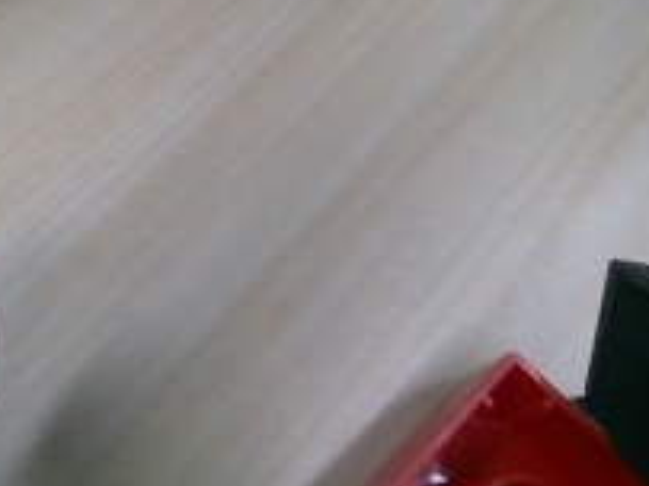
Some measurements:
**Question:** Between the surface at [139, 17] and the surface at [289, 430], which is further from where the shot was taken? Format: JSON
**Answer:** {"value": "surface at [139, 17]"}

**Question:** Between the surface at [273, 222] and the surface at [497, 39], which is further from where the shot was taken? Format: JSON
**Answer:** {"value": "surface at [497, 39]"}

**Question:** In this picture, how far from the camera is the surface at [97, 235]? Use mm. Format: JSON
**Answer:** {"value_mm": 118}

